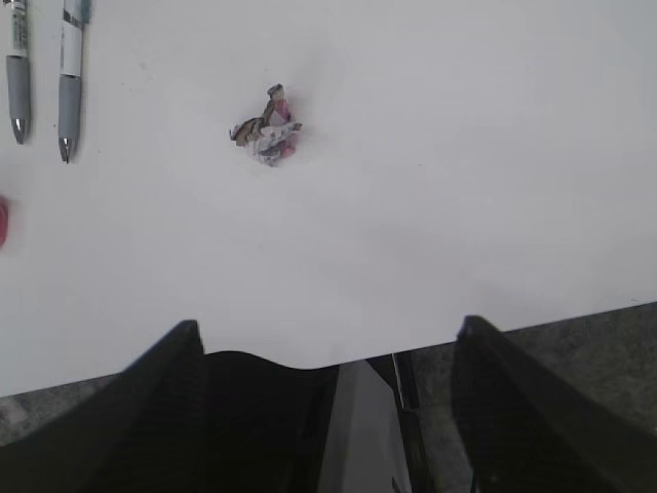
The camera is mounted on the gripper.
- Estimate depth: the spot at 418,29. Give it in cm.
- 30.4 centimetres
- I'm wondering how far the spot at 131,79 is from the spot at 297,240. Give it in cm.
- 14.9 centimetres
- What depth would a depth sensor at the camera report for the spot at 616,338 in cm?
- 104.2 centimetres
- What is the distance between the camera and the spot at 297,240 in cm?
- 32.8 centimetres
- depth of the spot at 237,30
Give it in cm.
- 31.7 centimetres
- quick q: the spot at 131,79 under 20 centimetres from the cam? Yes or no?
- No
